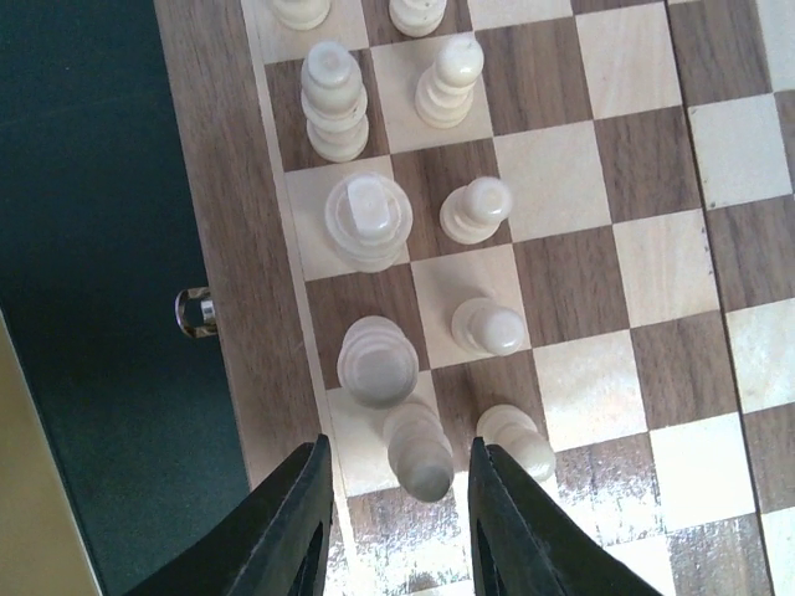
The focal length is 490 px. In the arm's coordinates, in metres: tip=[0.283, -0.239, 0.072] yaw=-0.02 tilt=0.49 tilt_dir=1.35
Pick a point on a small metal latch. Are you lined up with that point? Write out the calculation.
Small metal latch: pixel (205, 329)
Where the gripper would land: (399, 463)
Error right in the image ~ -0.053 m
Error up in the image ~ 0.026 m
Image right, in the arm's axes = (cos(yaw), sin(yaw)) = (cos(-0.02), sin(-0.02)) = (1.000, -0.020)
Image up, in the arm's axes = (-sin(yaw), cos(yaw)) = (0.020, 1.000)
Move = error right * image right + error up * image up = -0.053 * (1.000, -0.020) + 0.026 * (0.020, 1.000) = (-0.052, 0.027) m
New position = tip + move = (0.283, -0.239) + (-0.052, 0.027) = (0.231, -0.212) m
Distance to move = sqrt((-0.052)**2 + 0.027**2) = 0.059 m
Lined up (within 0.02 m)? 0.059 >= 0.02, so no
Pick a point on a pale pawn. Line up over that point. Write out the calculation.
Pale pawn: pixel (476, 207)
Where the gripper would land: (399, 463)
Error right in the image ~ 0.018 m
Error up in the image ~ 0.054 m
Image right, in the arm's axes = (cos(yaw), sin(yaw)) = (cos(-0.02), sin(-0.02)) = (1.000, -0.020)
Image up, in the arm's axes = (-sin(yaw), cos(yaw)) = (0.020, 1.000)
Move = error right * image right + error up * image up = 0.018 * (1.000, -0.020) + 0.054 * (0.020, 1.000) = (0.019, 0.054) m
New position = tip + move = (0.283, -0.239) + (0.019, 0.054) = (0.302, -0.185) m
Distance to move = sqrt(0.019**2 + 0.054**2) = 0.057 m
Already lined up (within 0.02 m)? 0.057 >= 0.02, so no
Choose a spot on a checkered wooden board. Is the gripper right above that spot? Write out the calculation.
Checkered wooden board: pixel (634, 124)
Where the gripper would land: (399, 463)
Error right in the image ~ 0.071 m
Error up in the image ~ 0.085 m
Image right, in the arm's axes = (cos(yaw), sin(yaw)) = (cos(-0.02), sin(-0.02)) = (1.000, -0.020)
Image up, in the arm's axes = (-sin(yaw), cos(yaw)) = (0.020, 1.000)
Move = error right * image right + error up * image up = 0.071 * (1.000, -0.020) + 0.085 * (0.020, 1.000) = (0.073, 0.084) m
New position = tip + move = (0.283, -0.239) + (0.073, 0.084) = (0.356, -0.155) m
Distance to move = sqrt(0.073**2 + 0.084**2) = 0.111 m
Lined up (within 0.02 m)? 0.111 >= 0.02, so no
